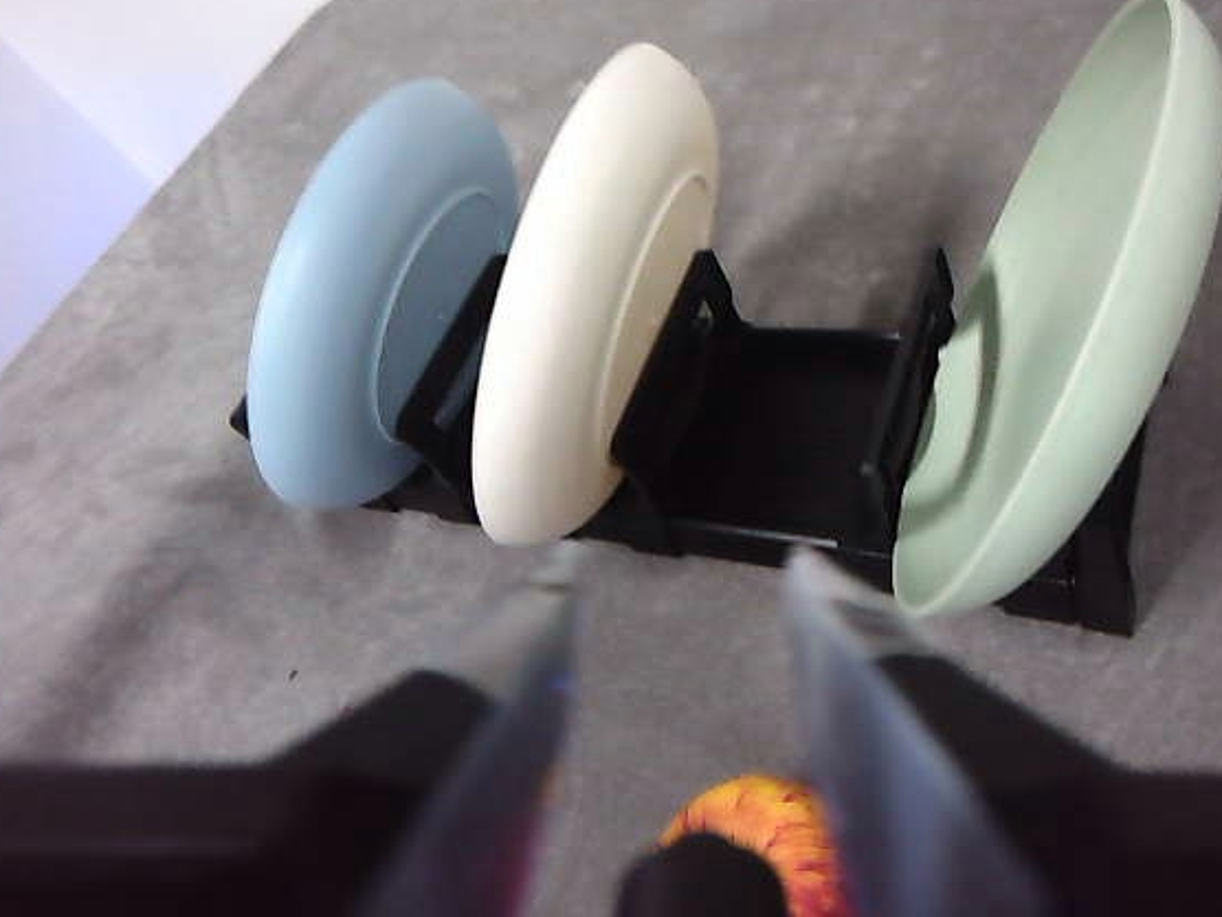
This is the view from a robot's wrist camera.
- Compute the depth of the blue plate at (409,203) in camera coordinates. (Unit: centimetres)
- 39.2 centimetres
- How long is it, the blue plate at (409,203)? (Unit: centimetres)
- 19.0 centimetres
